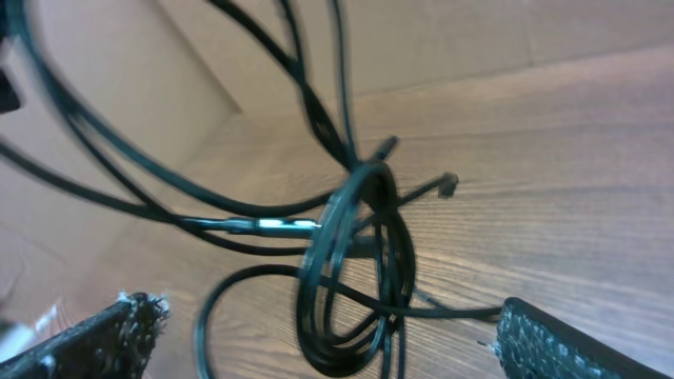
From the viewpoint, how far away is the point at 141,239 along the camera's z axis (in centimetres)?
82.1

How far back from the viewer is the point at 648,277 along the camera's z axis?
0.960 feet

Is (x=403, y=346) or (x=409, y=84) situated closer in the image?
(x=403, y=346)

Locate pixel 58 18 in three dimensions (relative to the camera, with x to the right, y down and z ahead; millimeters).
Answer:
(-631, -388, 775)

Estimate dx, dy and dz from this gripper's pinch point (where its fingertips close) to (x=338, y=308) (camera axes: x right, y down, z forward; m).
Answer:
(0.006, 0.115, 0.326)

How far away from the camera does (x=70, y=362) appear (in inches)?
2.56

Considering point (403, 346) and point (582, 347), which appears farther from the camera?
point (403, 346)

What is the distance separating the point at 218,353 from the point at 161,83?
79.0cm

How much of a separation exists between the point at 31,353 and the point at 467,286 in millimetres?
367

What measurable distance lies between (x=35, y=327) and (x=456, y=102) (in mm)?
1020

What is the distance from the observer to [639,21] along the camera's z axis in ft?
1.492

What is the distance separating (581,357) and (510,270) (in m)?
0.324

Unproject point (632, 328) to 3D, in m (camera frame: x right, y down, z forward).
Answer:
(0.241, 0.114, 0.275)

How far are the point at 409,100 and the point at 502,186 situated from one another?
299 mm

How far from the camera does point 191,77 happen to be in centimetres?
102.2

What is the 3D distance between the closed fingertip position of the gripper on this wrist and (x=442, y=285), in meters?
0.315

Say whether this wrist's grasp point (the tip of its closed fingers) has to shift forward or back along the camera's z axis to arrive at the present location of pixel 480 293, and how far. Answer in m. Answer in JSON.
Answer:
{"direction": "forward", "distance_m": 0.257}

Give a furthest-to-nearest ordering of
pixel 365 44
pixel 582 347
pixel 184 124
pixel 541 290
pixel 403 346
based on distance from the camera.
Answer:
pixel 184 124
pixel 365 44
pixel 403 346
pixel 541 290
pixel 582 347

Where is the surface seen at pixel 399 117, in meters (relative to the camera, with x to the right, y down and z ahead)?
(0.122, -0.132, 0.640)

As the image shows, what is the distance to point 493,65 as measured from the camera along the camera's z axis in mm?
593

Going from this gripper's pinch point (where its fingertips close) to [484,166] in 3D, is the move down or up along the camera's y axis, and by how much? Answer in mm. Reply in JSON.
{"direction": "up", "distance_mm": 63}

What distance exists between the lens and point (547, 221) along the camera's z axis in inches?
14.51

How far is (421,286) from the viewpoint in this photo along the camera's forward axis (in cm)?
38.8

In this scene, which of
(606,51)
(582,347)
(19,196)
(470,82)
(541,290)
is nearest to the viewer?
(582,347)

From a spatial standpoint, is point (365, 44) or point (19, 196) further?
point (19, 196)

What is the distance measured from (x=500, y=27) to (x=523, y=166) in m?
0.255

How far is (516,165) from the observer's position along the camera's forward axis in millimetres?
438
